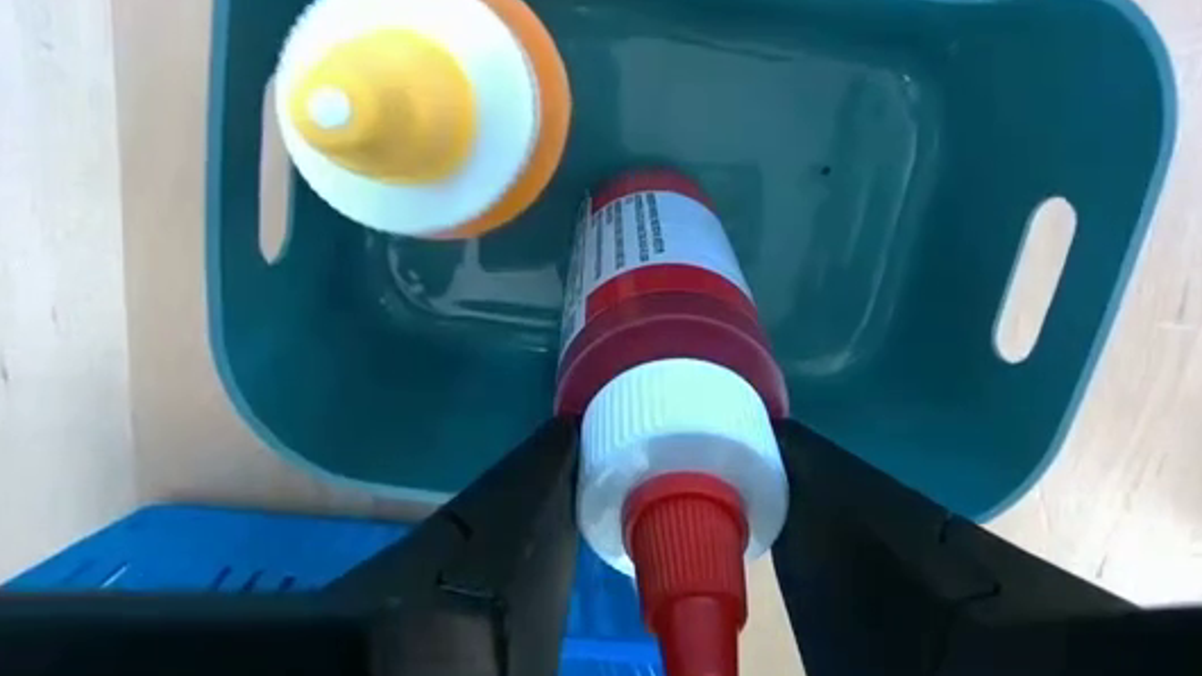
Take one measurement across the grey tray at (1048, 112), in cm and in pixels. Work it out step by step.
Physical span ≈ 15.7 cm
Edges: (207, 191), (1147, 230)
Apparent span = √((1147 - 207)² + (230 - 191)²) = 941 px
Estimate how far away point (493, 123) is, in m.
0.08
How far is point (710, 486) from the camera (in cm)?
8.5
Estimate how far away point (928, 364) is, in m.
0.17
